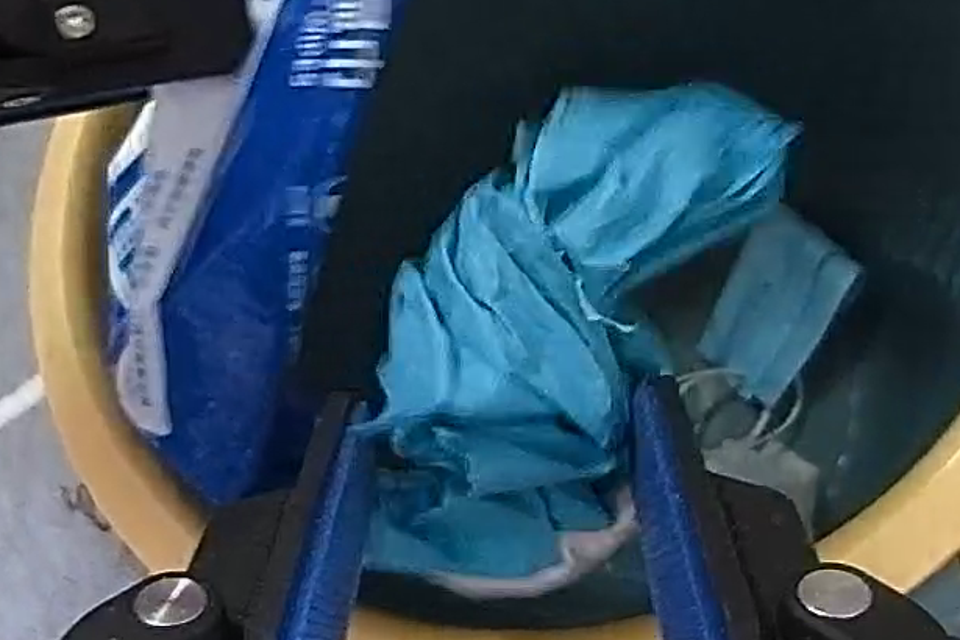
Q: distance camera the pale-blue face mask located at (785,294)
A: 15.3 inches
Q: Please tell me how long the pale-blue face mask located at (785,294) is.
A: 2.9 inches
